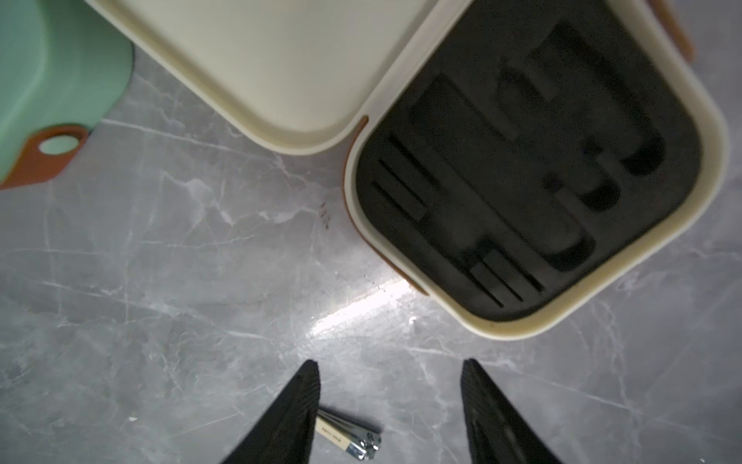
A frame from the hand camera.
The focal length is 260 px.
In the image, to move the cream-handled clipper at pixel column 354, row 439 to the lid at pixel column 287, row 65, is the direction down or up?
up

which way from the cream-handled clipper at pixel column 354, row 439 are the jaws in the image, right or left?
right

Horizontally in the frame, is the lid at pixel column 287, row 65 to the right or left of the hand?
left

